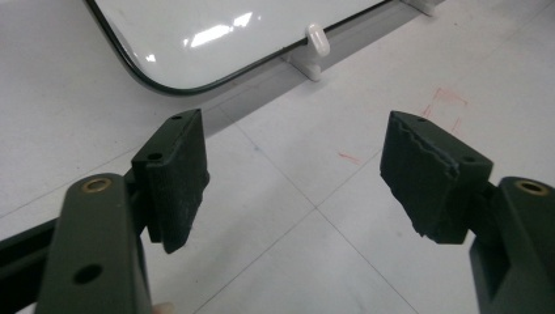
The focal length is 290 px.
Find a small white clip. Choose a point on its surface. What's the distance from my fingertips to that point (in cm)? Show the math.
Where the fingertips would meet: pixel (290, 144), depth ≈ 10.8 cm
Small white clip: pixel (303, 58), depth ≈ 20.6 cm
Ahead = object depth − fingertip depth = 20.6 − 10.8 = 9.8 cm
Right of the fingertips ≈ 1.4 cm
Down from the fingertips ≈ -6.7 cm
Straight-line distance = √(ahead² + right² + down²) = √(9.8² + 1.4² + (-6.7)²) = 12.0 cm
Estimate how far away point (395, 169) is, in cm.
10.2
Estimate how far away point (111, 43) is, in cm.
13.4
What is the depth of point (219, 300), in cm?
12.7
